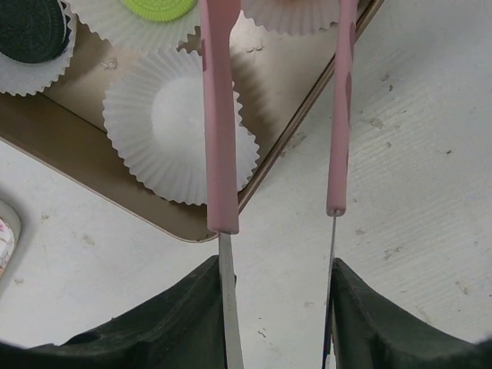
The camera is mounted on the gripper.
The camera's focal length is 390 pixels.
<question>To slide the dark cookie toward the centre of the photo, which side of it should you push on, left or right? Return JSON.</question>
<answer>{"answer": "left"}</answer>
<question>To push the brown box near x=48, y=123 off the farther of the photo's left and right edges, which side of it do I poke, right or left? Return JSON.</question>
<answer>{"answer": "left"}</answer>
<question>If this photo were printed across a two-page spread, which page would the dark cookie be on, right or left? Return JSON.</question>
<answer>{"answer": "left"}</answer>
